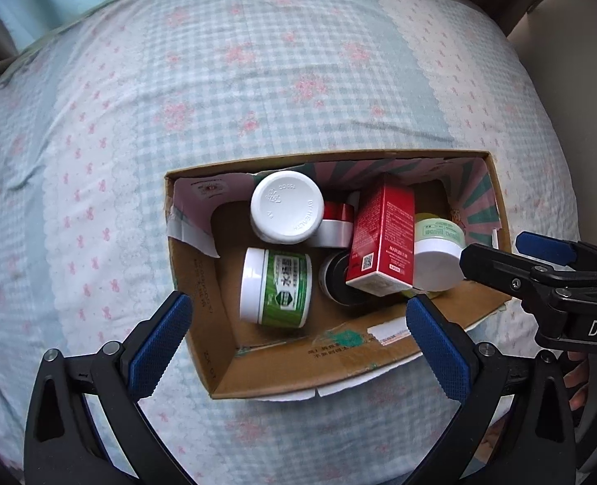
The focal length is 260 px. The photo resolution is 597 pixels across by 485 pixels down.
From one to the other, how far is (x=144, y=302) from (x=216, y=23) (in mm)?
388

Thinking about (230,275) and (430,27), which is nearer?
(230,275)

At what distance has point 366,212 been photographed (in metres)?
0.221

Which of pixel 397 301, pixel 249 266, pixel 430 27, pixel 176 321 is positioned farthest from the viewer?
pixel 430 27

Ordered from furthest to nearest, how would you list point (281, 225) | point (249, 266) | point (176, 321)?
point (249, 266) > point (281, 225) > point (176, 321)

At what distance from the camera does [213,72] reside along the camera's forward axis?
0.254 meters

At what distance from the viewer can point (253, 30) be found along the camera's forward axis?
0.262 metres

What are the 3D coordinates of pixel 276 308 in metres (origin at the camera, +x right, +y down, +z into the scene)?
(-0.017, 0.052, 0.194)

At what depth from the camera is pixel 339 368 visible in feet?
0.584

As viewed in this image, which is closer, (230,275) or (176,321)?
(176,321)

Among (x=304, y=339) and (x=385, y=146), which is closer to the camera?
(x=304, y=339)

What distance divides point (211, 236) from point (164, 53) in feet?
0.905

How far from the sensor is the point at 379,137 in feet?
0.921

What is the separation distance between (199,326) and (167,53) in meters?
0.347

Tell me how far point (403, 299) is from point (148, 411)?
345 millimetres

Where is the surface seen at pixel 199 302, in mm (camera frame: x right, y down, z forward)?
(-76, 47, 183)

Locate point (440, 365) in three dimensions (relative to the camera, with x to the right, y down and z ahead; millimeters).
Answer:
(54, 49, 79)

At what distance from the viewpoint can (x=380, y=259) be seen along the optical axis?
18.2 cm

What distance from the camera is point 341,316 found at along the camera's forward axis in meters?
0.264

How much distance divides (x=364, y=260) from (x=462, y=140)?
27.4 centimetres

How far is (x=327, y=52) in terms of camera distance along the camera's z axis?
275mm

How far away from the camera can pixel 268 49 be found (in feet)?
0.867

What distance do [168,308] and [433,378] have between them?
1.110 feet
